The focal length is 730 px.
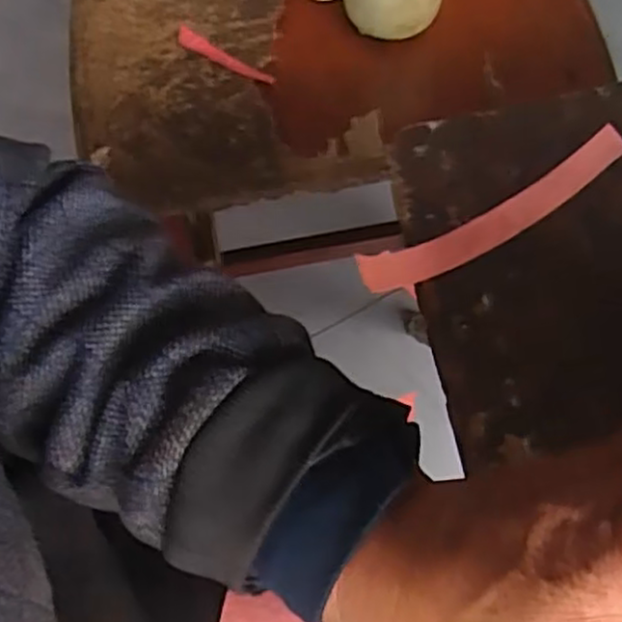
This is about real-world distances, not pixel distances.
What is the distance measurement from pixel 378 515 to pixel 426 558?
0.077 ft

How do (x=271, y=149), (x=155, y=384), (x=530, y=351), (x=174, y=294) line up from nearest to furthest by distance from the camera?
(x=155, y=384) → (x=174, y=294) → (x=530, y=351) → (x=271, y=149)

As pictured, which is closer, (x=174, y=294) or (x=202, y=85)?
(x=174, y=294)

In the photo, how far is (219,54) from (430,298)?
1.169 feet

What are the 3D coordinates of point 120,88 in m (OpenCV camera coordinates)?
(-0.153, -0.181, 0.600)

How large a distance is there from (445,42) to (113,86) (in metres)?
0.28

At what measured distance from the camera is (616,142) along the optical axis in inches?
12.72

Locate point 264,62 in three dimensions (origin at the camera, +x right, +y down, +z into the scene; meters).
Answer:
(-0.036, -0.200, 0.590)

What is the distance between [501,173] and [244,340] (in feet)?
0.53

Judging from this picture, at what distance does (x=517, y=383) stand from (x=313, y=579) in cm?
13.8

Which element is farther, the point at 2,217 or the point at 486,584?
the point at 2,217

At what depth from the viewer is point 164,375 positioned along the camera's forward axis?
10.43 inches

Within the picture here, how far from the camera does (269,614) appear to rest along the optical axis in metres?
0.39

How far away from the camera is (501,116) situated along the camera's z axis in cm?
36.6

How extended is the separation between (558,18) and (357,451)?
516 millimetres

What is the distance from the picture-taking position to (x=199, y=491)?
24.5 cm

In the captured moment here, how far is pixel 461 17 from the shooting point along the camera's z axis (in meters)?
0.61

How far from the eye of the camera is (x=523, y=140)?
1.168 ft

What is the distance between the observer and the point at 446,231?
348 millimetres

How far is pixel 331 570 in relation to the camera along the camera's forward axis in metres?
0.23

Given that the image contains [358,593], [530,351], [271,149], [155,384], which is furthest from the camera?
[271,149]

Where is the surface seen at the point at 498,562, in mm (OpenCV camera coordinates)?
(53, 70, 204)

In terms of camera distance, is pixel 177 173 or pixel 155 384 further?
pixel 177 173
